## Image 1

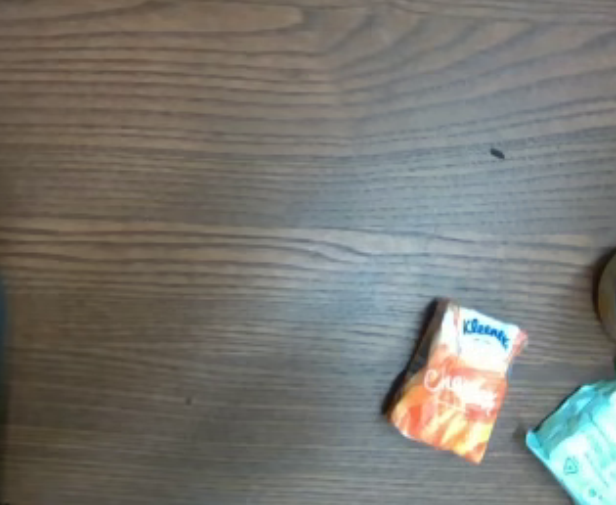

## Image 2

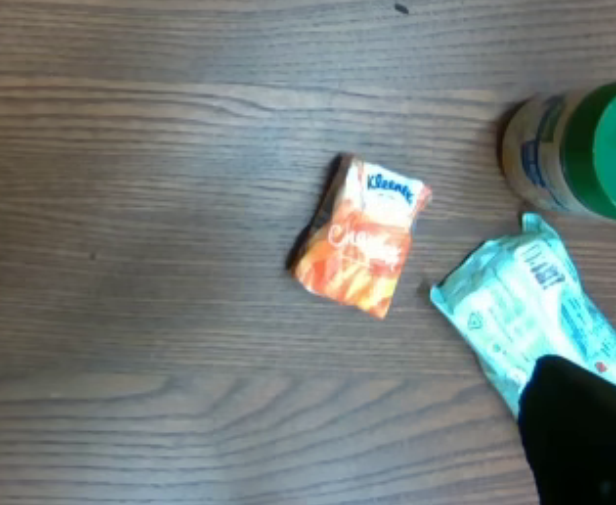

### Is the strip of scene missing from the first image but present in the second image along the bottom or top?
bottom

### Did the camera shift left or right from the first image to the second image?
right

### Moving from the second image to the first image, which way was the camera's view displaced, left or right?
left

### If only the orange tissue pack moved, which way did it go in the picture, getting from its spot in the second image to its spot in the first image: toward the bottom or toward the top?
toward the bottom

